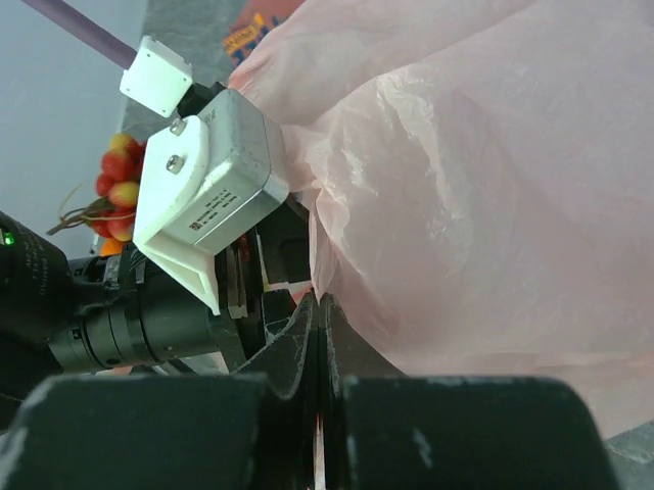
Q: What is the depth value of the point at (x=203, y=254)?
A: That's 15.6 cm.
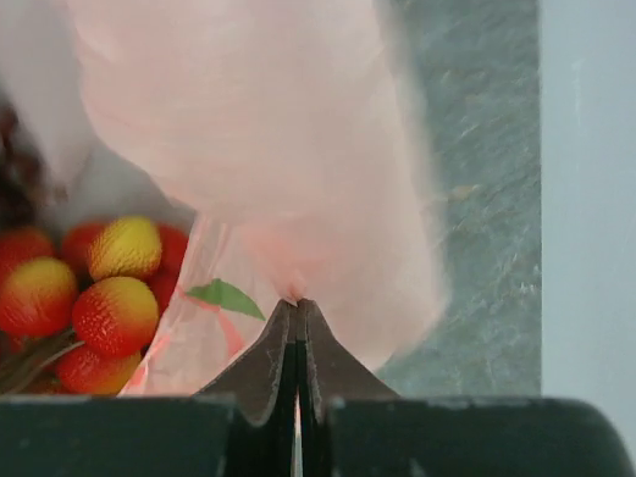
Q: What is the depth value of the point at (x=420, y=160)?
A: That's 40.8 cm.
